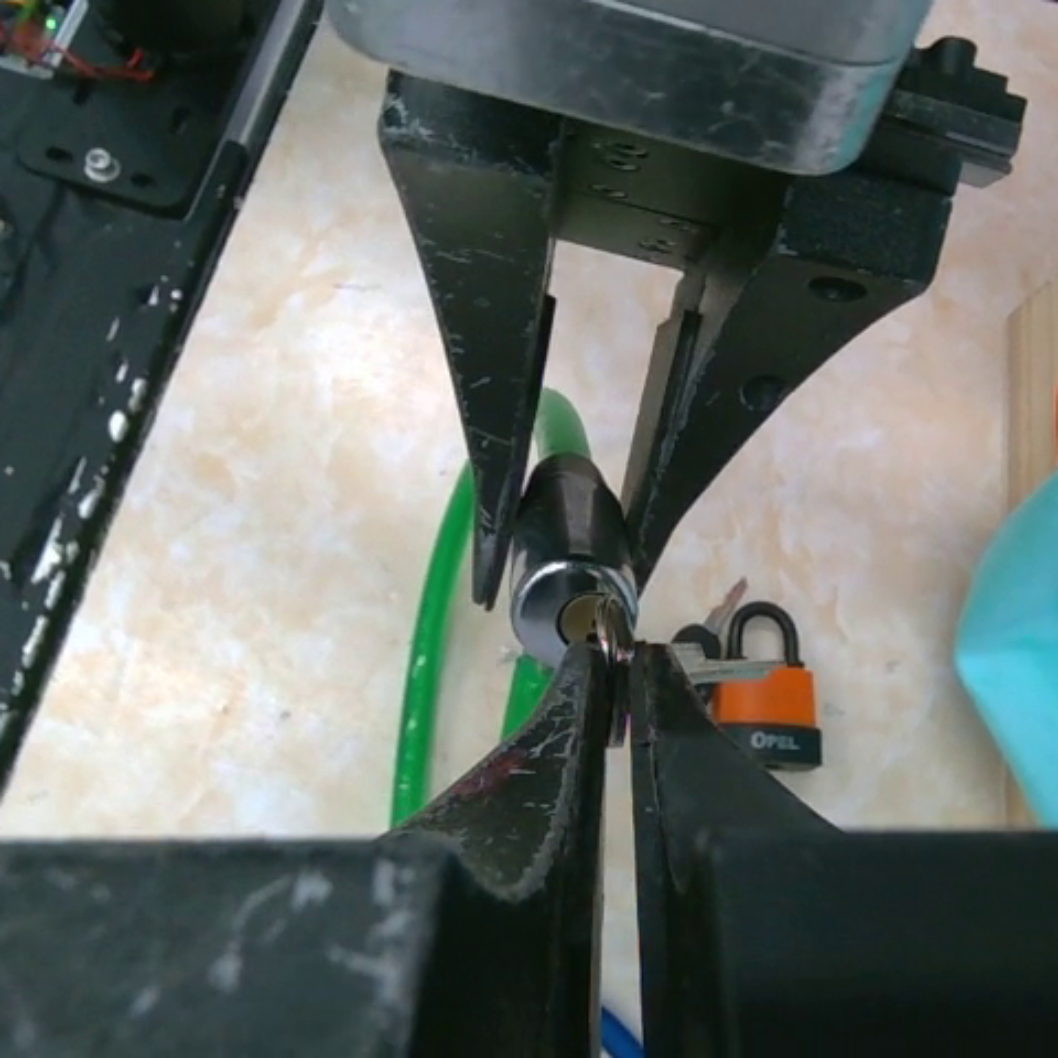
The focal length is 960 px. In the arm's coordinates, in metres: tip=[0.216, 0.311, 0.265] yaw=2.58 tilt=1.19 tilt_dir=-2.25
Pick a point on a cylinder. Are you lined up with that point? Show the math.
Cylinder: at (574, 571)
Spot straight below the gripper: (470, 769)
Gap right in the image: about -0.009 m, after correcting for the viewing angle (in raw pixels, the point is right of the landing spot)
Gap up in the image: about 0.016 m
Image right, in the arm's axes = (cos(yaw), sin(yaw)) = (cos(2.58), sin(2.58)) = (-0.846, 0.533)
Image up, in the arm's axes = (-sin(yaw), cos(yaw)) = (-0.533, -0.846)
Move = gap right * image right + gap up * image up = -0.009 * (-0.846, 0.533) + 0.016 * (-0.533, -0.846) = (-0.001, -0.018) m
Target = tip + move = (0.216, 0.311) + (-0.001, -0.018) = (0.215, 0.293) m
Distance to move = sqrt((-0.001)^2 + (-0.018)^2) = 0.018 m
Lined up (within 0.02 m)? 0.018 < 0.02, so yes
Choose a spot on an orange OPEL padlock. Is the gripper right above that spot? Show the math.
Orange OPEL padlock: at (761, 706)
Spot straight below the gripper: (470, 769)
Gap right in the image: about 0.115 m
Gap up in the image: about 0.026 m
Image right, in the arm's axes = (cos(yaw), sin(yaw)) = (cos(2.58), sin(2.58)) = (-0.846, 0.533)
Image up, in the arm's axes = (-sin(yaw), cos(yaw)) = (-0.533, -0.846)
Move = gap right * image right + gap up * image up = 0.115 * (-0.846, 0.533) + 0.026 * (-0.533, -0.846) = (-0.111, 0.039) m
Target = tip + move = (0.216, 0.311) + (-0.111, 0.039) = (0.105, 0.350) m
Distance to move = sqrt((-0.111)^2 + 0.039^2) = 0.118 m
Lined up (within 0.02 m)? 0.118 >= 0.02, so no
